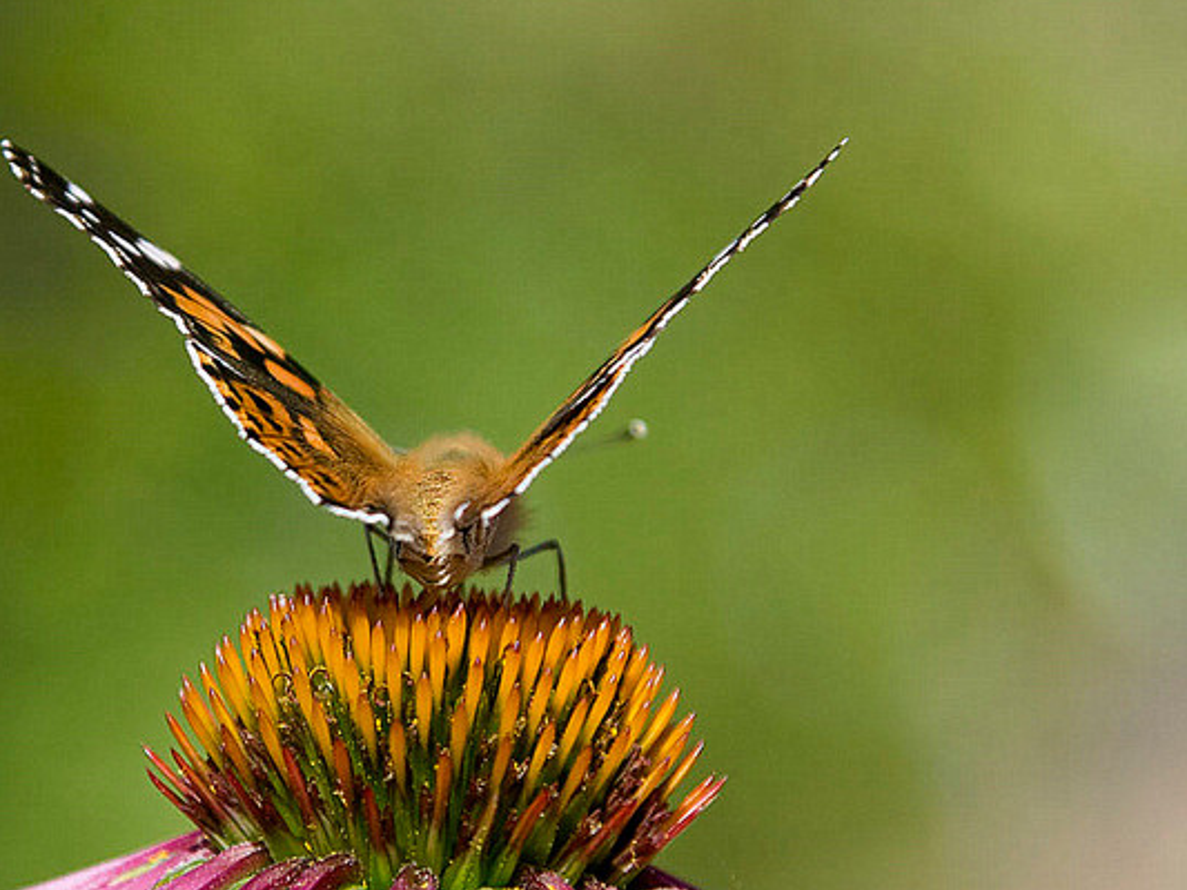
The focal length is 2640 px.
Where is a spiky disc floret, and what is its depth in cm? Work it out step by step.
Position in the image: (435, 737)
Endpoints: (172, 719), (715, 782)
Size in pixels = √((715 - 172)² + (782 - 719)²) = 547 px
Actual size ≈ 3.3 cm
Depth = focal length · actual size / size in pixels = 2640 · 3.3 / 547 = 15.9 cm
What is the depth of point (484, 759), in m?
0.16
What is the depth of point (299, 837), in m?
0.16
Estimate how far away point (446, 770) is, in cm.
15.6
